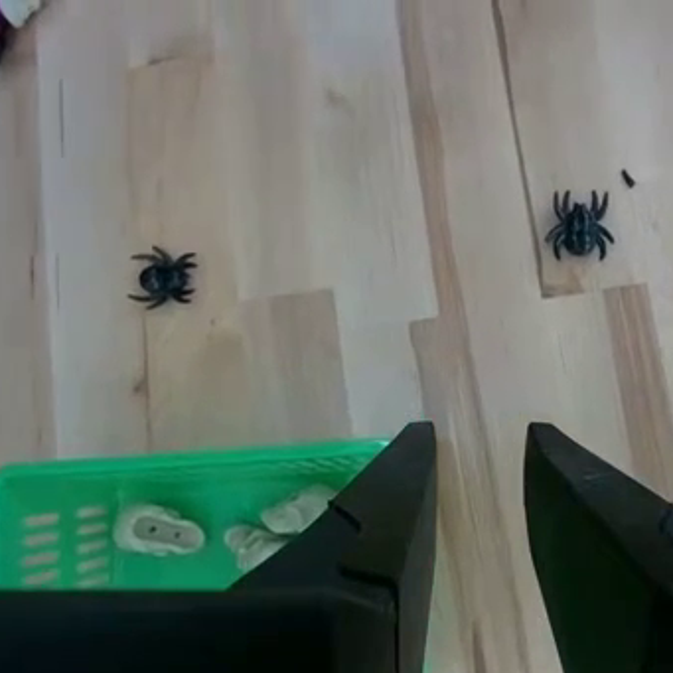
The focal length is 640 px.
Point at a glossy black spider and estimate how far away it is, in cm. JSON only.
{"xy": [166, 273], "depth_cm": 28.4}
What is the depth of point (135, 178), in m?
0.29
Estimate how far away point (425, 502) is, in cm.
7.8
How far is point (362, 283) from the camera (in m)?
0.28
